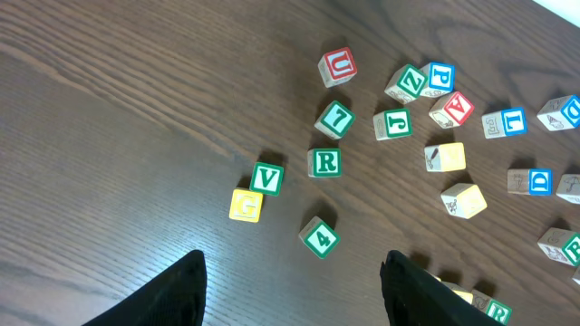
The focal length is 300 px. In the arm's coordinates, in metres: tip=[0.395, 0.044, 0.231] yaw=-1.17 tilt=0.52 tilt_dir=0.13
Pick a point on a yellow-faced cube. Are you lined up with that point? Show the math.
Yellow-faced cube: pixel (245, 208)
Where the gripper would land: (259, 204)
Error right in the picture ≈ -0.015 m
Error up in the picture ≈ -0.004 m
Picture right, in the arm's axes = (cos(yaw), sin(yaw)) = (cos(-1.17), sin(-1.17)) = (0.390, -0.921)
Picture up, in the arm's axes = (-sin(yaw), cos(yaw)) = (0.921, 0.390)
Move = error right × picture right + error up × picture up = -0.015 × (0.390, -0.921) + (-0.004) × (0.921, 0.390) = (-0.010, 0.012) m
Goal = tip + move = (0.395, 0.044) + (-0.010, 0.012) = (0.385, 0.056) m
Length of the move = √((-0.010)² + 0.012²) = 0.016 m
Lined up (within 0.02 m)? 0.016 < 0.02, so yes
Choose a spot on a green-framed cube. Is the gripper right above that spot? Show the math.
Green-framed cube: pixel (268, 173)
Where the gripper would land: (259, 204)
Error right in the picture ≈ 0.008 m
Error up in the picture ≈ 0.032 m
Picture right, in the arm's axes = (cos(yaw), sin(yaw)) = (cos(-1.17), sin(-1.17)) = (0.390, -0.921)
Picture up, in the arm's axes = (-sin(yaw), cos(yaw)) = (0.921, 0.390)
Move = error right × picture right + error up × picture up = 0.008 × (0.390, -0.921) + 0.032 × (0.921, 0.390) = (0.033, 0.005) m
Goal = tip + move = (0.395, 0.044) + (0.033, 0.005) = (0.428, 0.049) m
Length of the move = √(0.033² + 0.005²) = 0.033 m
Lined up (within 0.02 m)? 0.033 ≥ 0.02, so no
